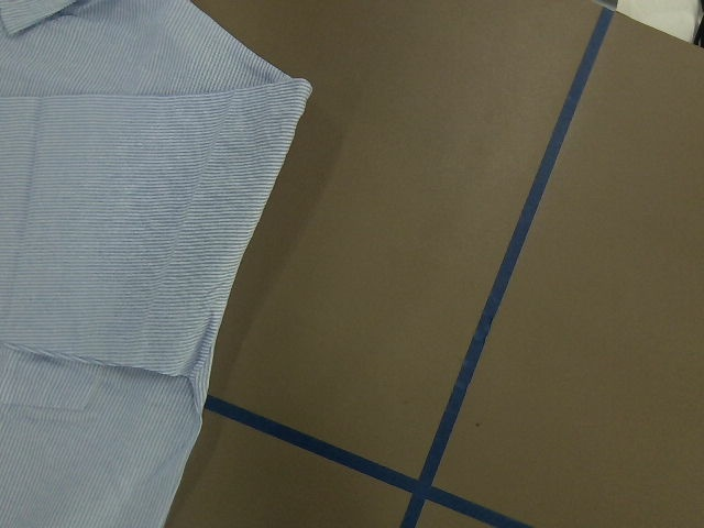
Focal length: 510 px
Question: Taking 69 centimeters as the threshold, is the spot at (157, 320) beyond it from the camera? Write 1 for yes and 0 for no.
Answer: 0

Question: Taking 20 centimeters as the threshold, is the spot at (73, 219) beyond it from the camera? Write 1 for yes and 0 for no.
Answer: 1

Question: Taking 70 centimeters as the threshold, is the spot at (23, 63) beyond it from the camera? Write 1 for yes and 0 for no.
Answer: 0

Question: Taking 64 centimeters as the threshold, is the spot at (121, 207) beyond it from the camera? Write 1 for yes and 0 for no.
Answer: 0

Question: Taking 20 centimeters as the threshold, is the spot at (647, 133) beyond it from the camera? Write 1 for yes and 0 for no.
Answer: 1

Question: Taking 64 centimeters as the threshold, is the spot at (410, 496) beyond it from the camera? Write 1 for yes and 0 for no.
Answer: 0

